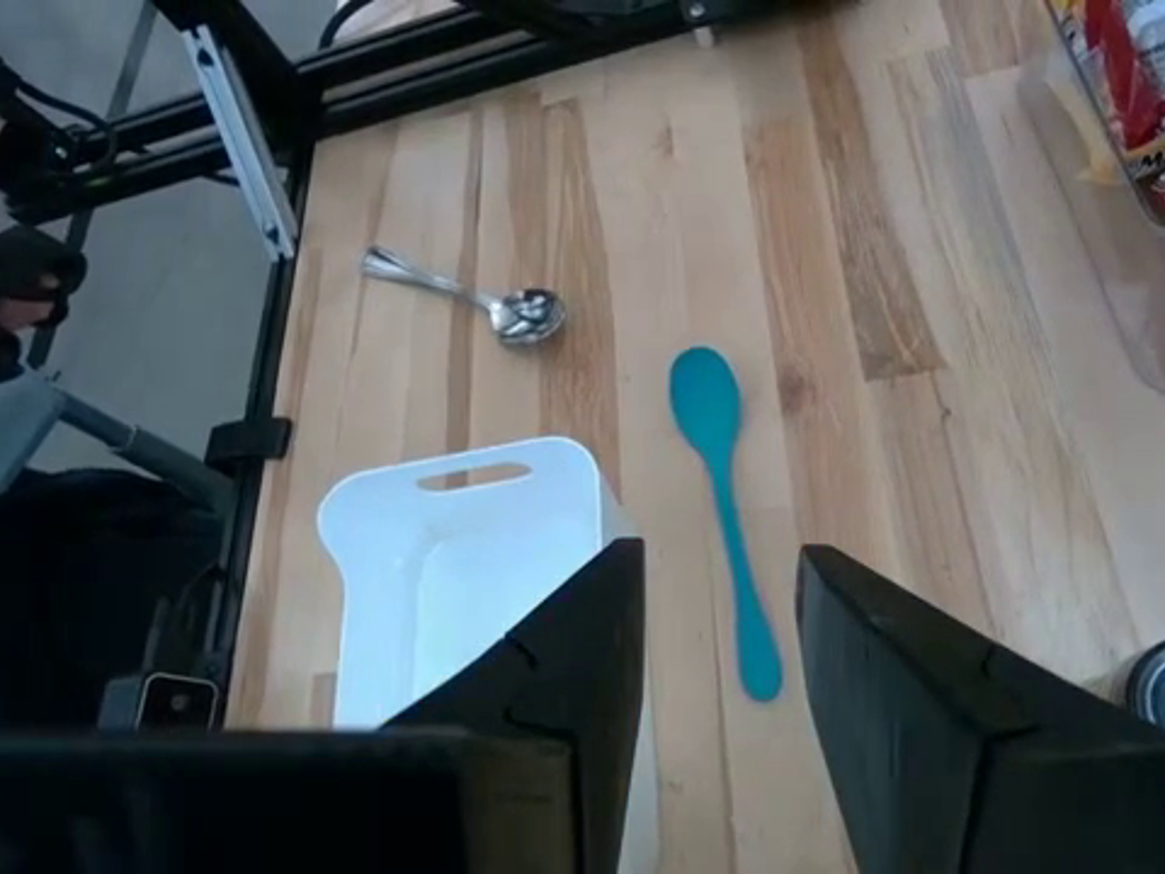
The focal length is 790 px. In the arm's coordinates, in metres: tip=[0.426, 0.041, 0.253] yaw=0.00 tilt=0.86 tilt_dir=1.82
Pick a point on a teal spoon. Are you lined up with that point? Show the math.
Teal spoon: pixel (722, 525)
Spot straight below the gripper: (845, 746)
Offset right in the picture ≈ -0.049 m
Offset up in the picture ≈ 0.103 m
Picture right, in the arm's axes = (cos(yaw), sin(yaw)) = (cos(0.00), sin(0.00)) = (1.000, 0.000)
Picture up, in the arm's axes = (-sin(yaw), cos(yaw)) = (0.000, 1.000)
Move = offset right · picture right + offset up · picture up = -0.049 · (1.000, 0.000) + 0.103 · (0.000, 1.000) = (-0.049, 0.103) m
Target = tip + move = (0.426, 0.041) + (-0.049, 0.103) = (0.377, 0.144) m
Distance to move = √((-0.049)² + 0.103²) = 0.114 m
Lined up (within 0.02 m)? 0.114 ≥ 0.02, so no
